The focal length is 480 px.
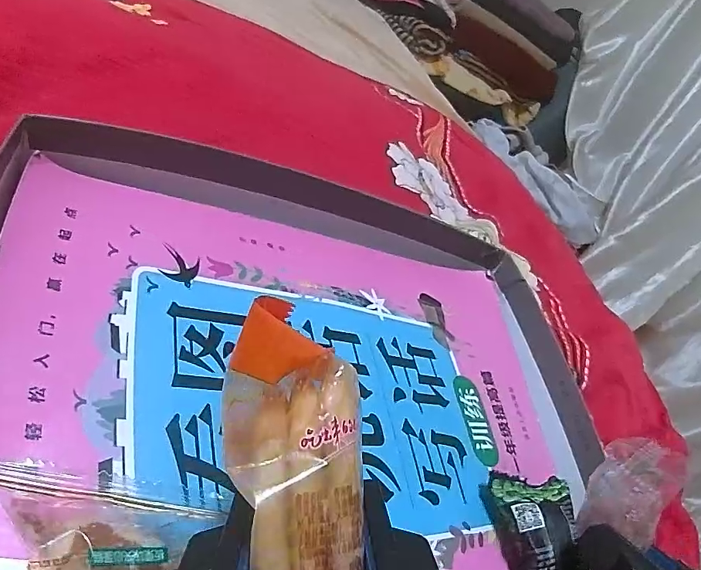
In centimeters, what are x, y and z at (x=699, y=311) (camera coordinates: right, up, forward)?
(114.0, -2.7, 125.2)

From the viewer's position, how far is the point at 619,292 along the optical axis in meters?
1.348

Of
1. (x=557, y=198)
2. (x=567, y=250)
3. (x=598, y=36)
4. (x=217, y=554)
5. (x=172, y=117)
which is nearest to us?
(x=217, y=554)

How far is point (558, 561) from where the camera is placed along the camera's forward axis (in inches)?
6.57

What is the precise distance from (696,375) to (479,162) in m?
1.223

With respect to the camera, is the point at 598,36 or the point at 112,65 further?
the point at 598,36

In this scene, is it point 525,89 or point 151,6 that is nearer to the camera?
point 151,6

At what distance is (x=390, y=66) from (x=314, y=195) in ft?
1.971

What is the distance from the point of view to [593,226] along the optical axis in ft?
4.602

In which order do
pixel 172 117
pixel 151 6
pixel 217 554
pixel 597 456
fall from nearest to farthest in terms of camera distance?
pixel 217 554 → pixel 597 456 → pixel 172 117 → pixel 151 6

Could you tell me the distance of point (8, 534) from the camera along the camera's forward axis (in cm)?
9.1

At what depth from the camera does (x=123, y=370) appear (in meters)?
0.147

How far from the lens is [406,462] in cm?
18.7

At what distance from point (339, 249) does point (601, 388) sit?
23.4 cm

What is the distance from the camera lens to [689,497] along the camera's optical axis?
108.8 cm

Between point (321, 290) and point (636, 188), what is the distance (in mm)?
1585

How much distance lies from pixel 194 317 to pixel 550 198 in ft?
4.628

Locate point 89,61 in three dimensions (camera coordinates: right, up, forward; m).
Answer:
(-0.170, 0.162, 0.266)

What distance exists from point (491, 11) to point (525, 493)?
5.828 ft

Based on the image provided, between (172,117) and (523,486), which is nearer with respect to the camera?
(523,486)

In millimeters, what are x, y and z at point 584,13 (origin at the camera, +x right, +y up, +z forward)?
(980, 1180, 1595)

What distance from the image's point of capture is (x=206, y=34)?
396 millimetres

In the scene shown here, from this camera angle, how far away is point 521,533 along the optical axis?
0.178m
